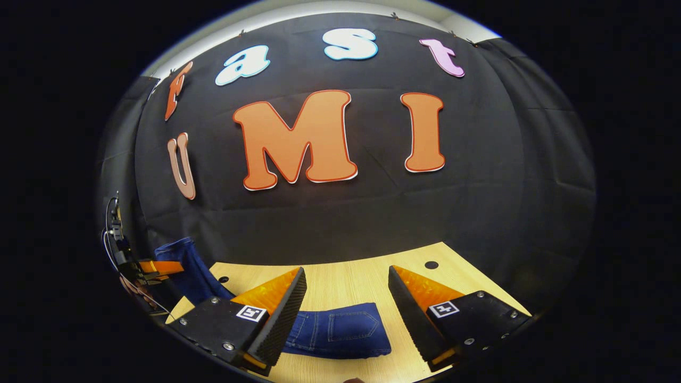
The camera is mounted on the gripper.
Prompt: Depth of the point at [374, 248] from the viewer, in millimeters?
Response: 599 mm, roughly.

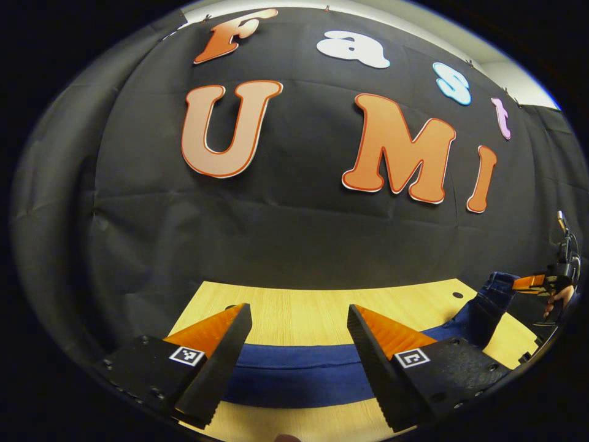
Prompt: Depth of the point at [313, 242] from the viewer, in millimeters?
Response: 574 mm, roughly.

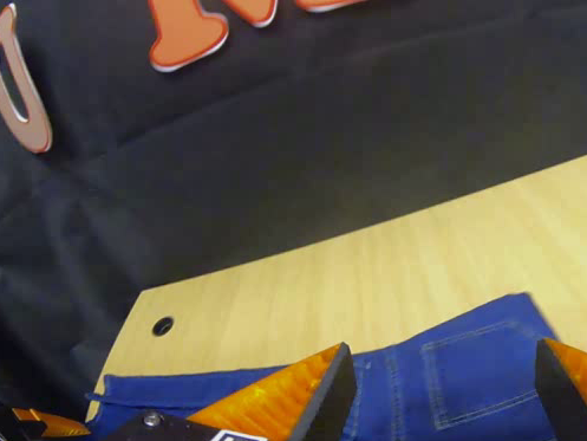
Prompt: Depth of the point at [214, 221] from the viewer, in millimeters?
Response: 607 mm, roughly.

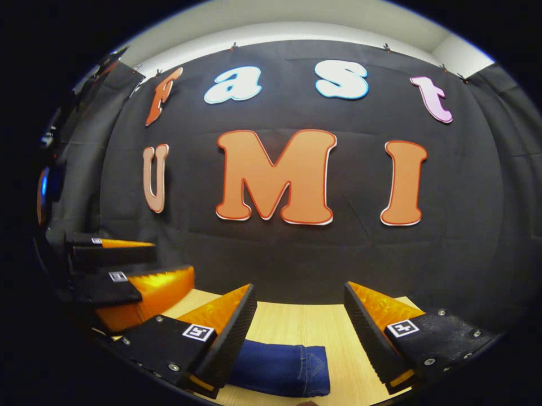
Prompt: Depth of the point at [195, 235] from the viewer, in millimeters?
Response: 565 mm, roughly.

